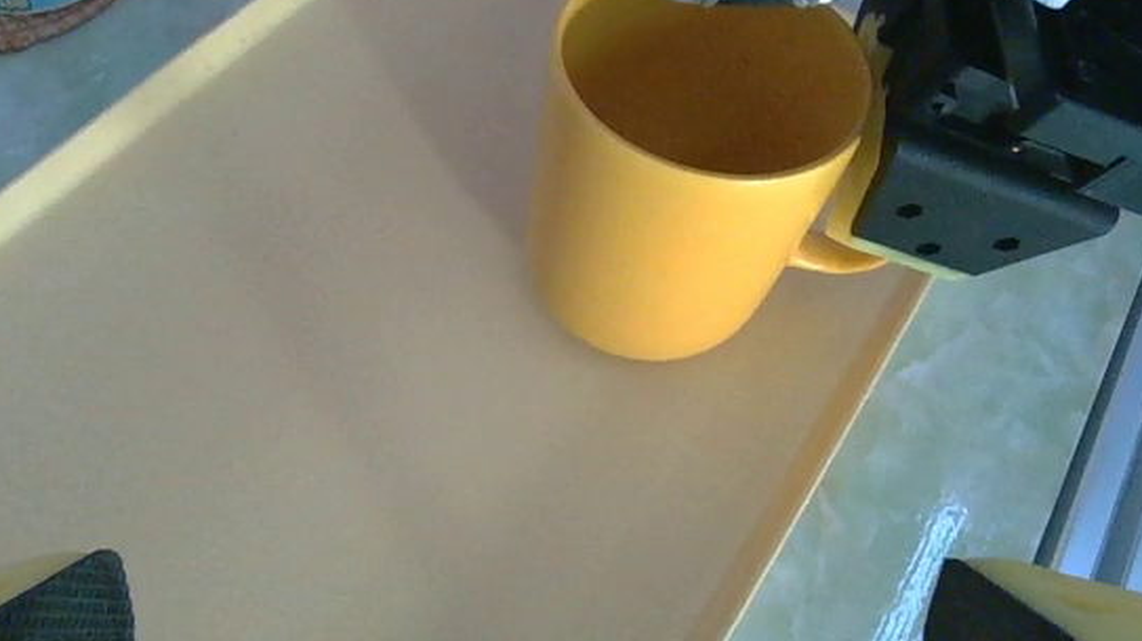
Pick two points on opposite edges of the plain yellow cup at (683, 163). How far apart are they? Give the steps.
Actual size: about 7.1 cm
Edges: (541, 145), (837, 184)
Apparent size = sqrt((837 - 541)^2 + (184 - 145)^2) = 299 px
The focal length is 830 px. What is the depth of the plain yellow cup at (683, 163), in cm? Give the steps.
Depth = focal length * actual size / apparent size = 830 * 7.1 / 299 = 19.7 cm
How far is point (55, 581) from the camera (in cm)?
8.4
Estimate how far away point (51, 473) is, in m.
0.24
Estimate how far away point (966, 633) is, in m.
0.09
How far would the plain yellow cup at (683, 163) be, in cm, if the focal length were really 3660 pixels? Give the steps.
Depth = focal length * actual size / apparent size = 3660 * 7.1 / 299 = 86.9 cm
